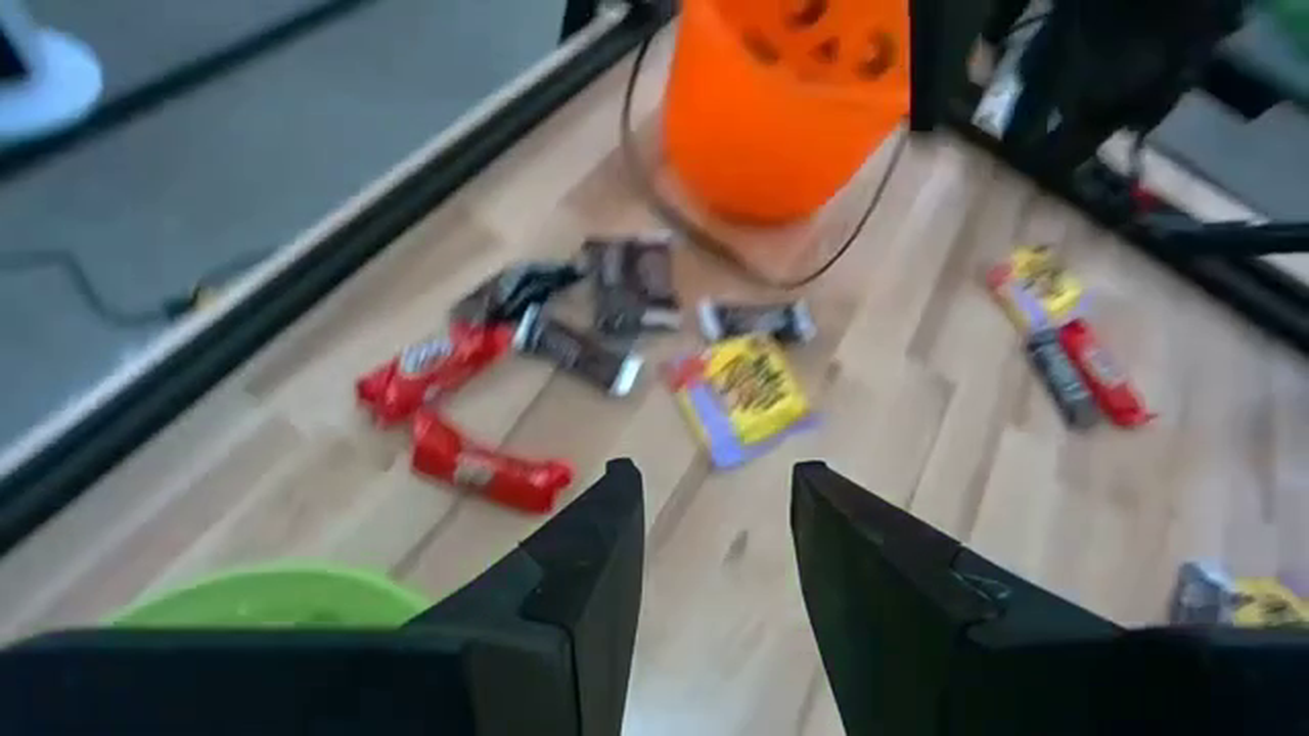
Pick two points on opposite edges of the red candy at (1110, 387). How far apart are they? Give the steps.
Actual span ~ 9.1 cm
Endpoints: (1066, 324), (1136, 424)
Apparent span = sqrt((1136 - 1066)**2 + (424 - 324)**2) = 122 px
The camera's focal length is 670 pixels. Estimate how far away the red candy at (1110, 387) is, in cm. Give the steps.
Distance from the camera = focal length * actual span / apparent span = 670 * 9.1 / 122 = 50.0 cm
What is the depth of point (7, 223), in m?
1.225
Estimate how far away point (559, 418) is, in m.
0.386
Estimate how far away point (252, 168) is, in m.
1.416
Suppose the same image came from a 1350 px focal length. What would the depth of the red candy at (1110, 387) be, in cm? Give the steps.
Distance from the camera = focal length * actual span / apparent span = 1350 * 9.1 / 122 = 100.7 cm
